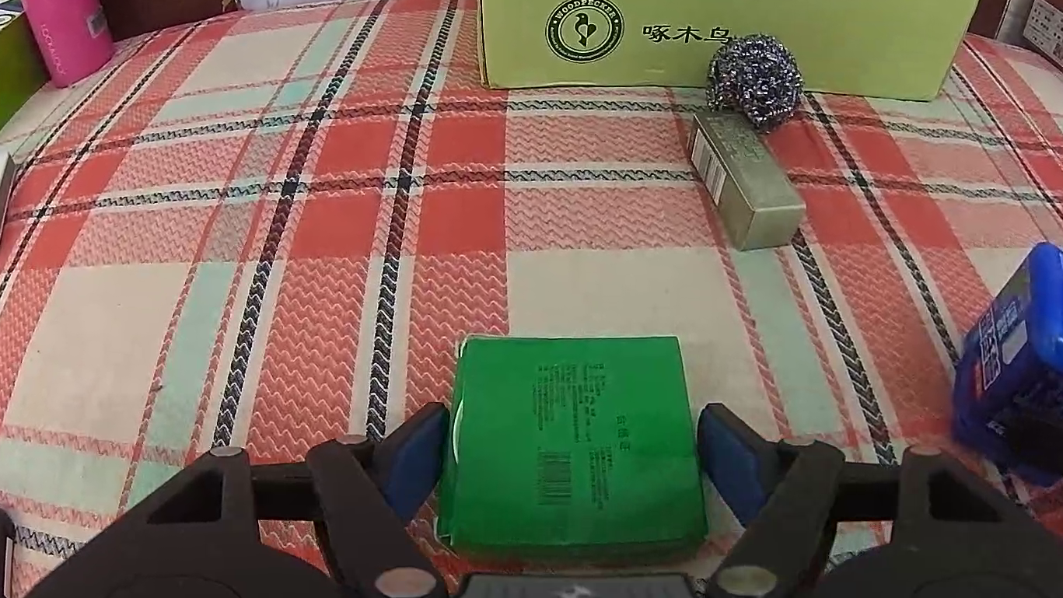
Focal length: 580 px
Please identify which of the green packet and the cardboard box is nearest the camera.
the green packet
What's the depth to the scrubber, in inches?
8 inches
